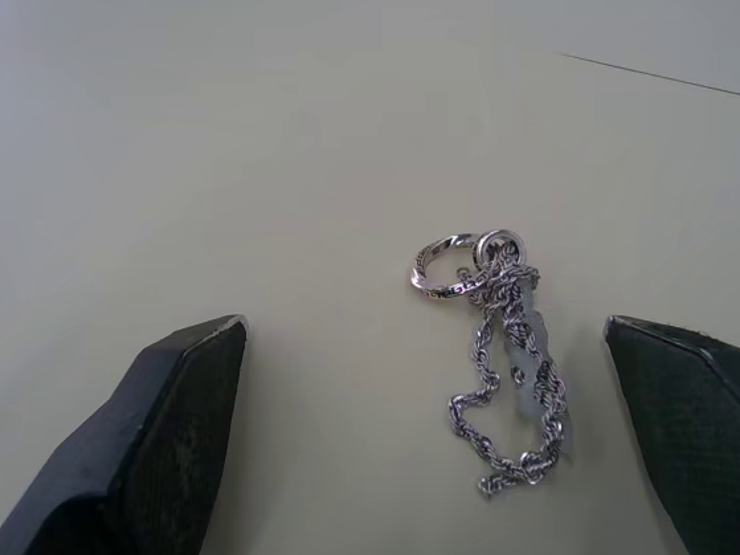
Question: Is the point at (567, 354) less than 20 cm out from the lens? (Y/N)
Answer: Y.

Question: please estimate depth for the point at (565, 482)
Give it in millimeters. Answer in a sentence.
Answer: The point at (565, 482) has a depth from the camera of 92 mm.

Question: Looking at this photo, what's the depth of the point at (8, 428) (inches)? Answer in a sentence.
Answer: The point at (8, 428) sits 3.8 in from the camera.

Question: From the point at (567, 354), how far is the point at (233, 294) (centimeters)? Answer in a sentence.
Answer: Taking depth into account, the point at (567, 354) and the point at (233, 294) are 7.4 cm apart.

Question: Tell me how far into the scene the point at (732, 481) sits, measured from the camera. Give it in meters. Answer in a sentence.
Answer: The point at (732, 481) has a depth from the camera of 0.063 m.

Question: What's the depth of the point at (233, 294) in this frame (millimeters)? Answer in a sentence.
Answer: Looking through the camera, the point at (233, 294) is about 118 mm away.

